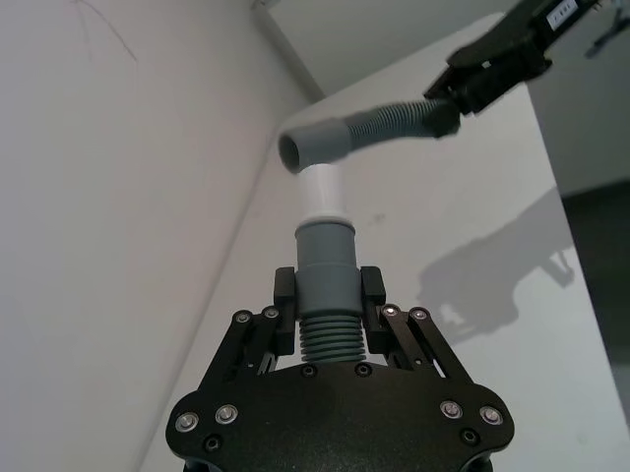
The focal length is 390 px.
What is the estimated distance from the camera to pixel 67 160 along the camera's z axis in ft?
1.48

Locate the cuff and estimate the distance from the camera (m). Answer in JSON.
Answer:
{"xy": [315, 145], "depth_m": 0.243}

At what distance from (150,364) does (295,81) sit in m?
0.79

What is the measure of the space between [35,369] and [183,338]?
0.588 feet

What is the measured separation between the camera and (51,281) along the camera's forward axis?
1.321 ft

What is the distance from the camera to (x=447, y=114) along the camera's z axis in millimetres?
257

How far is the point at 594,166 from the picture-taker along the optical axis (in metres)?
1.02

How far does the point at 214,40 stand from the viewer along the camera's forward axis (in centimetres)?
74.9

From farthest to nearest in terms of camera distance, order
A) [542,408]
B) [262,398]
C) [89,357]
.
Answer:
[89,357] > [542,408] > [262,398]

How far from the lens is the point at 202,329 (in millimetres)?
519

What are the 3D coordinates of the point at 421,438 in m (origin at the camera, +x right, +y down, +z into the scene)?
(0.027, 0.050, 0.096)

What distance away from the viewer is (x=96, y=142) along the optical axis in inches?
19.19

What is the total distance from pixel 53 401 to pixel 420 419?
0.41 meters

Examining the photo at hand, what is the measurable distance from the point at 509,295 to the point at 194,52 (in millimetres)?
652

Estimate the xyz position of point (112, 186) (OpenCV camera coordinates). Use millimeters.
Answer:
(-257, -64, 491)

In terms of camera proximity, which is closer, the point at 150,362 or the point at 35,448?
the point at 35,448

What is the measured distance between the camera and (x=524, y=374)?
0.916 ft

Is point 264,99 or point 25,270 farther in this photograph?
point 264,99
